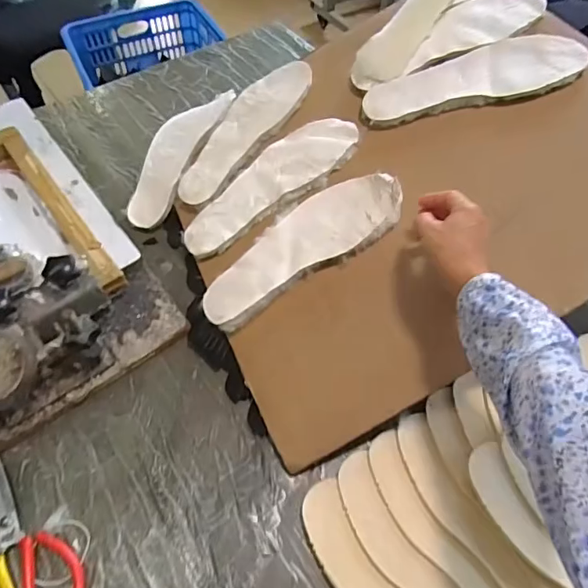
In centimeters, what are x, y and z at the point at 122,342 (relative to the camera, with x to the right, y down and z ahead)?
(-21.3, 6.0, 59.8)

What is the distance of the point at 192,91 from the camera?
0.883 m

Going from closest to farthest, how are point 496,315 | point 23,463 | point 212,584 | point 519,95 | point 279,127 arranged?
point 496,315 → point 212,584 → point 23,463 → point 519,95 → point 279,127

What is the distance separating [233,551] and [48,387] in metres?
0.279

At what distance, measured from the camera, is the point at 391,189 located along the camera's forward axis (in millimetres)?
579

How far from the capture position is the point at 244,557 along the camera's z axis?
476 mm

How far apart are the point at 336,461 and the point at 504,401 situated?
0.211 metres

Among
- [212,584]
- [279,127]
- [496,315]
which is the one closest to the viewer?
[496,315]

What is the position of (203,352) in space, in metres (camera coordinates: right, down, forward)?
(-0.111, 0.072, 0.590)

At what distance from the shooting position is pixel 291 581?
463 millimetres

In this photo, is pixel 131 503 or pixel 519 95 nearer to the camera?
pixel 131 503

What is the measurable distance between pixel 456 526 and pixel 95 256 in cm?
51.1

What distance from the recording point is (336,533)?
0.478 m

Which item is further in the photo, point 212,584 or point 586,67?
point 586,67

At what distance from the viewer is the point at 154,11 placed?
1.437 metres

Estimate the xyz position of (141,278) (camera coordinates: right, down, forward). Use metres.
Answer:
(-0.205, -0.022, 0.645)

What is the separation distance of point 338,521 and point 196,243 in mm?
378

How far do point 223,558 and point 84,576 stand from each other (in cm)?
13.3

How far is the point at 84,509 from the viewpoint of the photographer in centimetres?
50.5

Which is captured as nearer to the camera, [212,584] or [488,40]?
[212,584]

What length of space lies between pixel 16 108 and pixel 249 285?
0.556 m

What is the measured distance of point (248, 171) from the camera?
666 mm

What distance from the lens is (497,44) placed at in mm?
630
